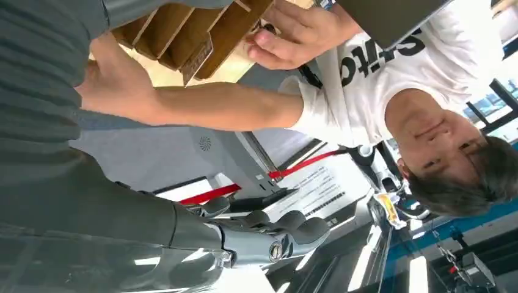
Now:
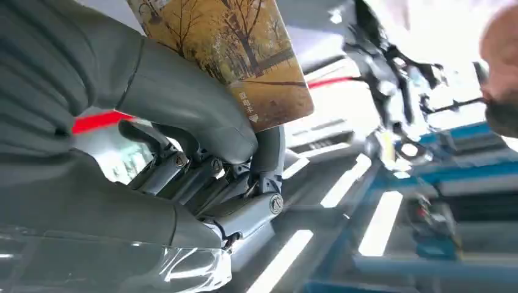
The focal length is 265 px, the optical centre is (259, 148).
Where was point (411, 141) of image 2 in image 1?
[408, 195]
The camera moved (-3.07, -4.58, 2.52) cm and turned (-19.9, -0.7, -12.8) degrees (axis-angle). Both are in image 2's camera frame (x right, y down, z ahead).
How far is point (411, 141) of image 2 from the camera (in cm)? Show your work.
Same point in image 1: (408, 195)
Lens distortion: small
Corrected for the turn = (408, 195) rotated by (19.9, 0.7, 12.8) degrees = (405, 135)
Disparity in x = 405 - 411 = -6 px, too small to triangulate
Depth by eye ≈ 197.0 cm
